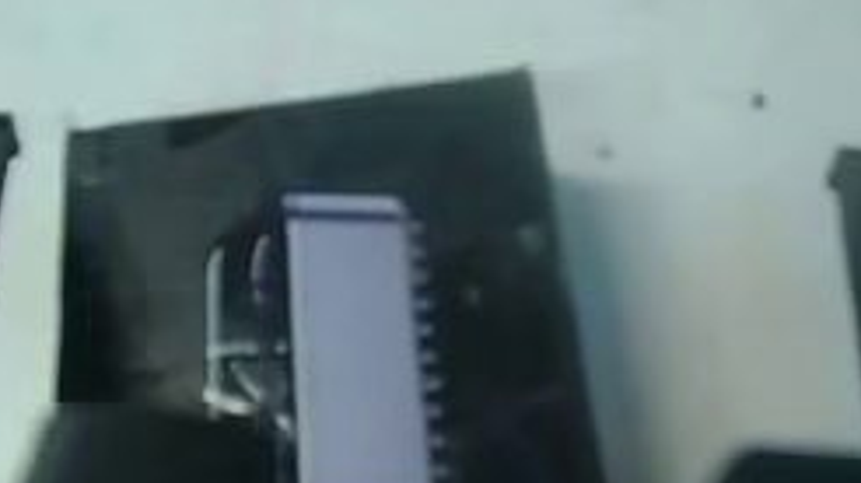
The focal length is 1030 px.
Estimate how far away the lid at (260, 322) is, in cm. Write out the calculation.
Physical size: about 5.4 cm
Opposite edges: (66, 349), (565, 282)
Size in the image = sqrt((565 - 66)^2 + (349 - 282)^2) = 503 px
Depth = focal length * physical size / size in the image = 1030 * 5.4 / 503 = 11.1 cm
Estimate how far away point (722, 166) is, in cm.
13.2
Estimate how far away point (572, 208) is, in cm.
13.2
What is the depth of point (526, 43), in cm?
14.2
